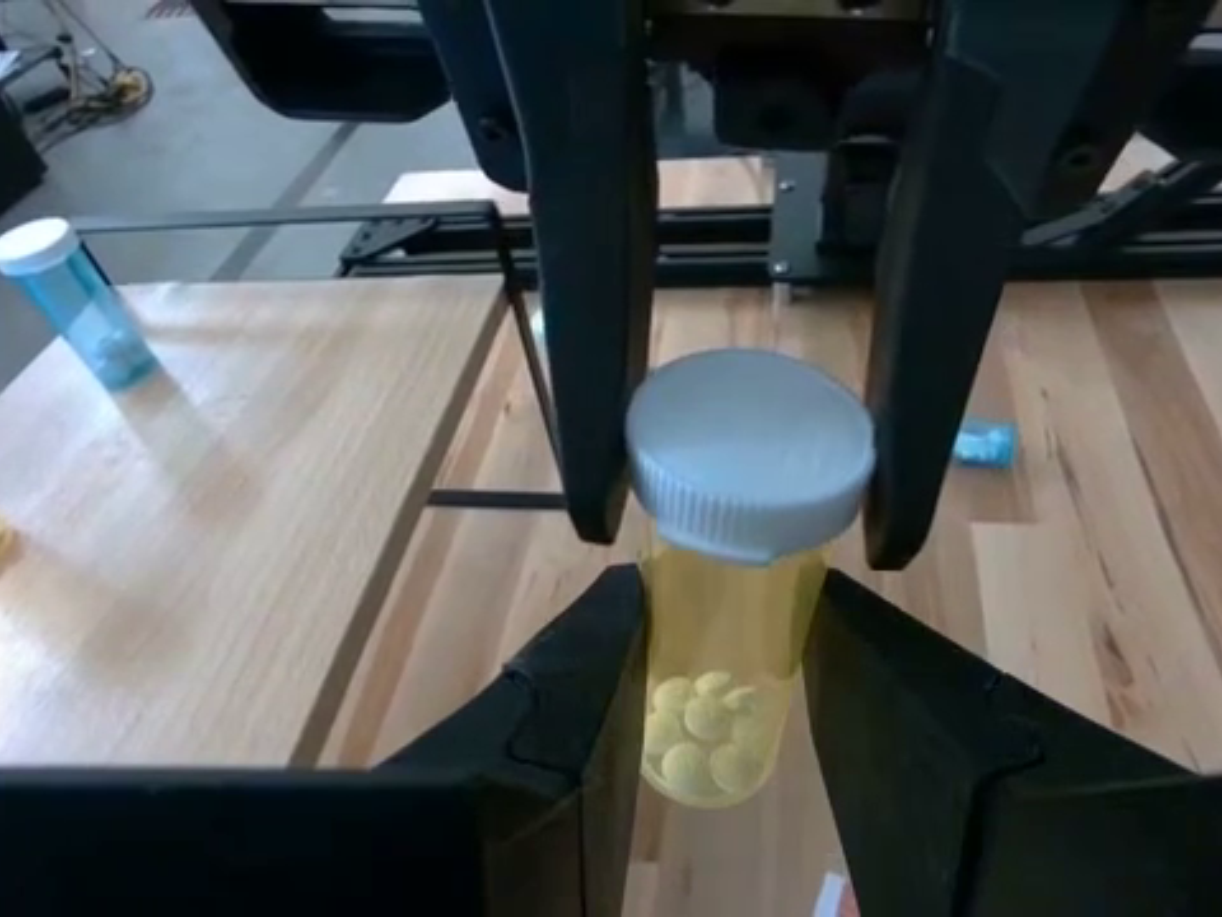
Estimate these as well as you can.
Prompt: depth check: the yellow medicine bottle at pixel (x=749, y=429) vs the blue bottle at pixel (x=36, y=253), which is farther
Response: the blue bottle

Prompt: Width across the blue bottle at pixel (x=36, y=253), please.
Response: 2.4cm

